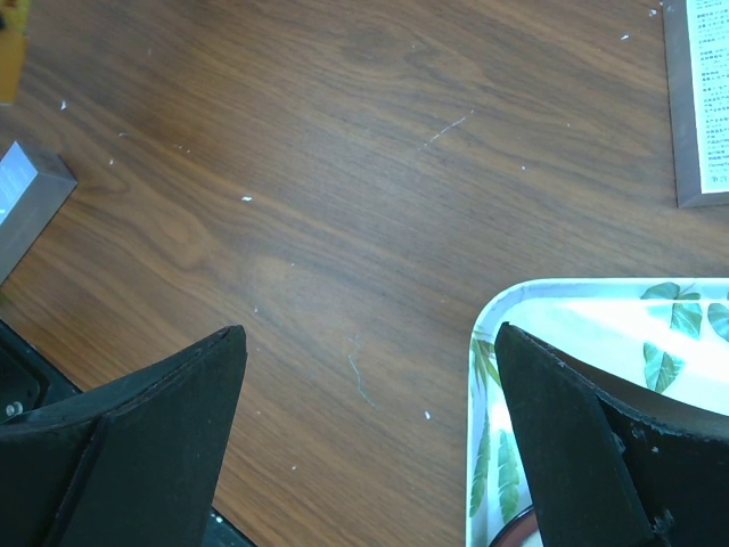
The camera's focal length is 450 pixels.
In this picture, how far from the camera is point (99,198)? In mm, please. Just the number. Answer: 404
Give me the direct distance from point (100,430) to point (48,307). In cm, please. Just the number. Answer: 43.6
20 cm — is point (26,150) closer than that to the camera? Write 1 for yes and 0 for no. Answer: 0
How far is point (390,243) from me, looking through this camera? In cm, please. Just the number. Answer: 31.5
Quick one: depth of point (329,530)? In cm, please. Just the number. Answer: 32.1
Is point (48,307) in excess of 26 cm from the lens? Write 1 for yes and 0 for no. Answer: 1
